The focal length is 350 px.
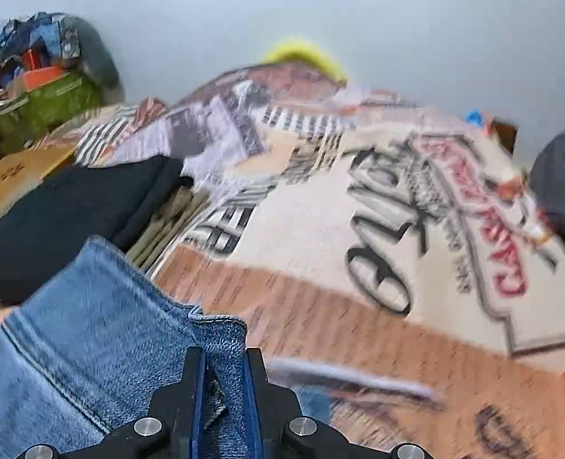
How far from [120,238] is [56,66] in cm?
154.6

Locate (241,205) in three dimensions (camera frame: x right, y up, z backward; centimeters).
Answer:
(-3.6, 2.2, -31.4)

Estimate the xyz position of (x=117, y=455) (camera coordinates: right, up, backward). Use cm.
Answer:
(-3.3, -4.6, -5.5)

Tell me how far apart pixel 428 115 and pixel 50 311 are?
56.0cm

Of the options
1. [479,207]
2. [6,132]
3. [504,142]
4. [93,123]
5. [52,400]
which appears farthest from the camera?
[6,132]

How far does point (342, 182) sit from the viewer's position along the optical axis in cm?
33.9

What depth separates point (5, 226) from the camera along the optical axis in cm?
32.9

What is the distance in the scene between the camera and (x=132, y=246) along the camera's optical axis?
29.4 centimetres

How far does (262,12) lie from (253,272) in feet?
4.477

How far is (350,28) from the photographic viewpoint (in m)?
1.221

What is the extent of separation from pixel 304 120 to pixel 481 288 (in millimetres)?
392

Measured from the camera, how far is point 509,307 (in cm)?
24.3

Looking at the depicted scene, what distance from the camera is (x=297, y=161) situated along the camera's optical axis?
48.7 cm

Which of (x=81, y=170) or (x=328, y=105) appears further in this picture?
(x=328, y=105)

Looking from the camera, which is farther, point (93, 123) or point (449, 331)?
point (93, 123)

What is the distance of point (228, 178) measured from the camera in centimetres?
47.3

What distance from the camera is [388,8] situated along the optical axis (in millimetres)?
1130

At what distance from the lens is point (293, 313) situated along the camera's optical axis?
23.2cm

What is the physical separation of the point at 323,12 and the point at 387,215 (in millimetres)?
1253

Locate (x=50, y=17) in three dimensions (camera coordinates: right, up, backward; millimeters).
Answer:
(-1006, 1061, -1151)

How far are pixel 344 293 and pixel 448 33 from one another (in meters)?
1.363

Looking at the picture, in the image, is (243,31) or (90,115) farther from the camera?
(243,31)

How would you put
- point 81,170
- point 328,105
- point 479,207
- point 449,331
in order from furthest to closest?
point 328,105 > point 81,170 > point 479,207 > point 449,331
